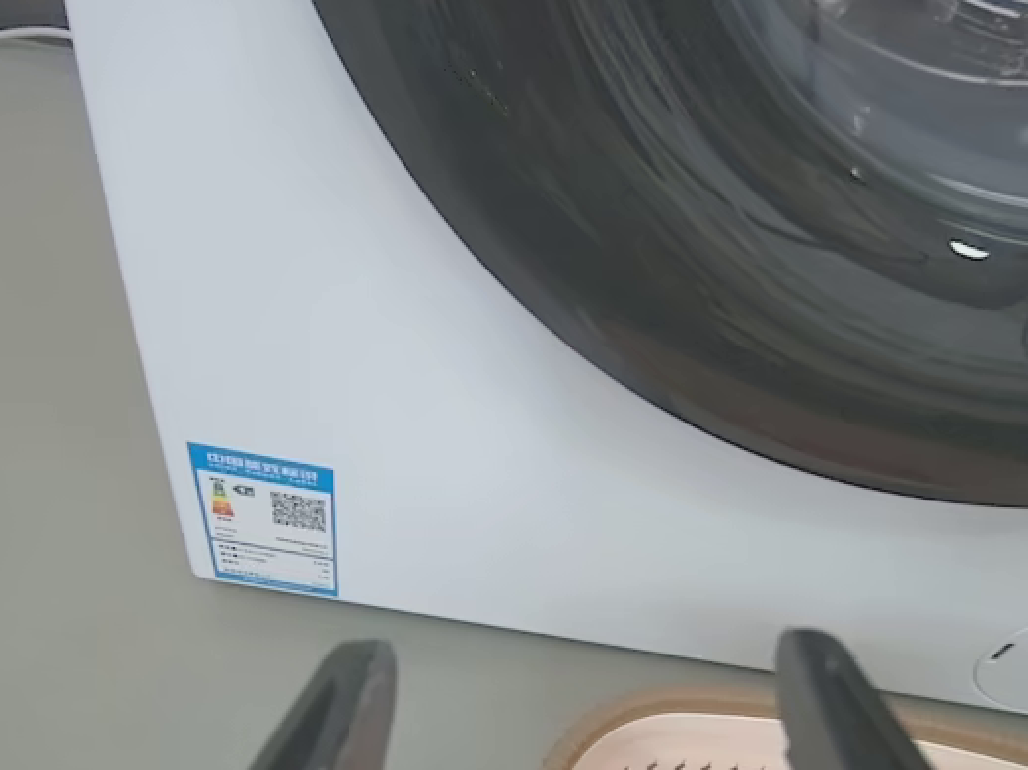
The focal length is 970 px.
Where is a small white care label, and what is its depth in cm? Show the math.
Position in the image: (263, 496)
Opposite edges: (201, 510), (334, 532)
Size in pixels = sqrt((334 - 201)^2 + (532 - 510)^2) = 135 px
Real size: about 6.7 cm
Distance from the camera = focal length * real size / size in pixels = 970 * 6.7 / 135 = 48.1 cm
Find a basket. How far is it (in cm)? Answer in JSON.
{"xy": [667, 769], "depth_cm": 41.0}
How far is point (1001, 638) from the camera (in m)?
0.503
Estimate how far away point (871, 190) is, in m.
0.304
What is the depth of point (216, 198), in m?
0.330
